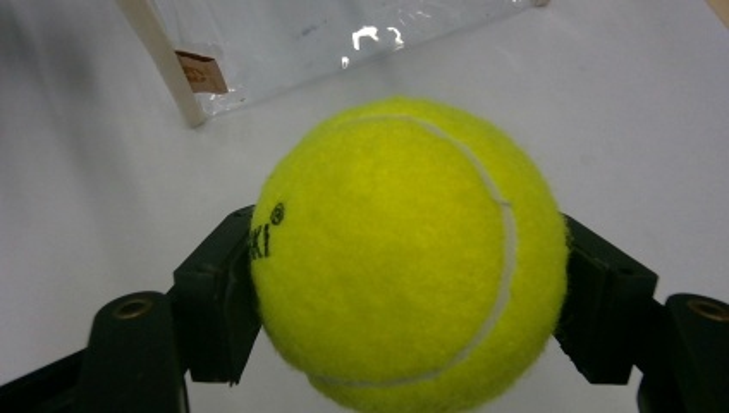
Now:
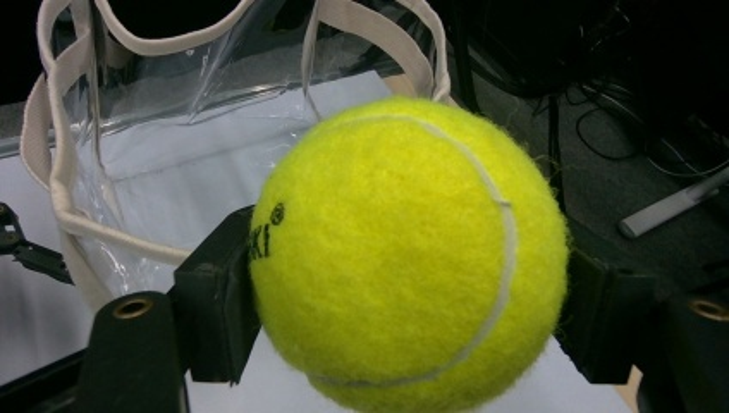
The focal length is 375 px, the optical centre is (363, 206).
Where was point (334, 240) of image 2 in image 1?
moved
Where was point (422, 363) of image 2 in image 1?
moved
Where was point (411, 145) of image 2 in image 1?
moved
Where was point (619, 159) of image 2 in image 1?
out of view
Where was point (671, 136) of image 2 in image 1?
out of view
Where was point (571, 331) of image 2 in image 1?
on the gripper
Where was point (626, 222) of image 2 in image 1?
out of view
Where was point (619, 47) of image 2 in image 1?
out of view
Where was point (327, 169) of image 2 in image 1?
moved
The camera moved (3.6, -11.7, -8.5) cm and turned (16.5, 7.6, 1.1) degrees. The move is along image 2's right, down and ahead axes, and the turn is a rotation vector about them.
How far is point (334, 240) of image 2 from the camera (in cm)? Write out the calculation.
Match in image 1: it moved, so can't triangulate
Depth ≈ 6.3 cm
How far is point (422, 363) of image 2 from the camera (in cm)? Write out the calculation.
Match in image 1: it moved, so can't triangulate
Depth ≈ 6.1 cm
